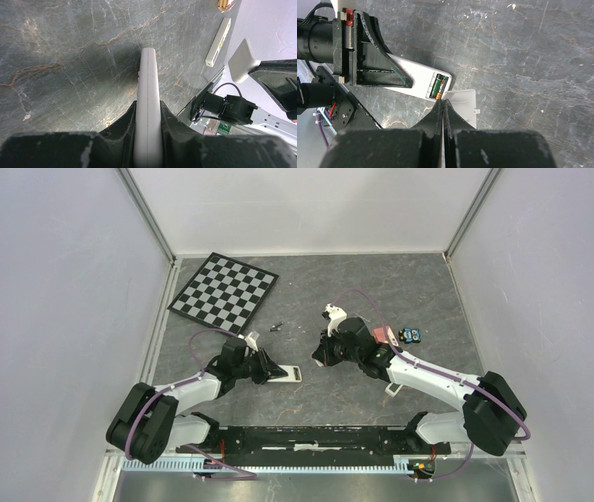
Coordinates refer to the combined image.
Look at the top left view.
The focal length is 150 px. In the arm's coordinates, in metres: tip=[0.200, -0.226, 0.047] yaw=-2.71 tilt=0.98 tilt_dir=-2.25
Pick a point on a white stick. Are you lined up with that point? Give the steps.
White stick: at (218, 42)
Going straight down, the gripper lands at: (119, 90)
Error right in the image ≈ 0.355 m
Error up in the image ≈ -0.011 m (measured parallel to the ground, though from here the point appears above the landing spot)
Image right, in the arm's axes = (cos(yaw), sin(yaw)) = (cos(-2.71), sin(-2.71)) = (-0.908, -0.418)
Image up, in the arm's axes = (-sin(yaw), cos(yaw)) = (0.418, -0.908)
Move = error right × image right + error up × image up = 0.355 × (-0.908, -0.418) + (-0.011) × (0.418, -0.908) = (-0.327, -0.138) m
New position = tip + move = (0.200, -0.226) + (-0.327, -0.138) = (-0.127, -0.364) m
Length of the move = √((-0.327)² + (-0.138)²) = 0.355 m
Lined up (within 0.02 m)? 0.355 ≥ 0.02, so no
